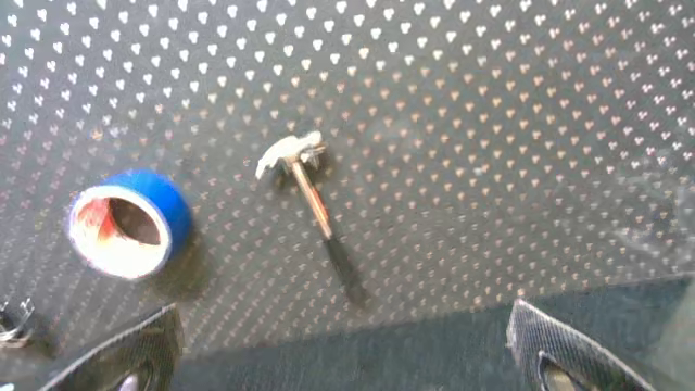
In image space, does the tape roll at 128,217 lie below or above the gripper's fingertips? Above.
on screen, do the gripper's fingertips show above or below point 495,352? Above.
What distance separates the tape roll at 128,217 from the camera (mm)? 366 mm.
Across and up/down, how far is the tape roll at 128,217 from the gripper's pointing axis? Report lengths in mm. Left 229 mm, then down 117 mm.
